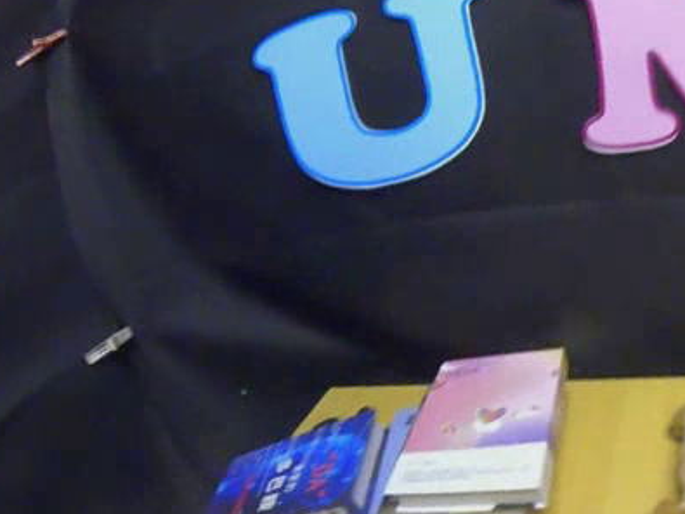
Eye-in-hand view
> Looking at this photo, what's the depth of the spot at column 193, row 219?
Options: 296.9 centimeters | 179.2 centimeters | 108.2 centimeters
108.2 centimeters
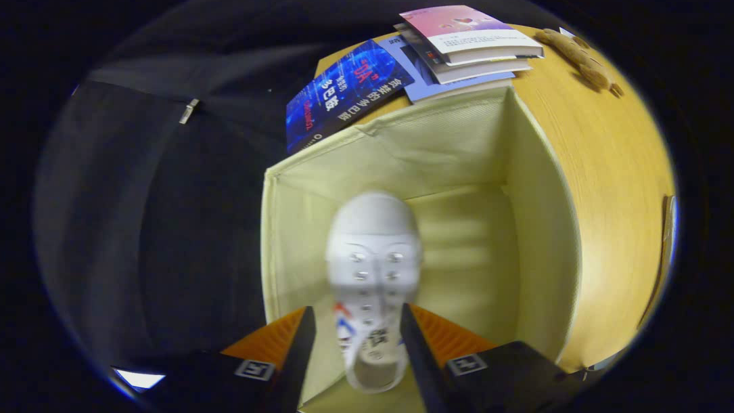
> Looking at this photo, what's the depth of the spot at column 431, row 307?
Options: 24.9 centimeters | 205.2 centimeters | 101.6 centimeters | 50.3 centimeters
24.9 centimeters
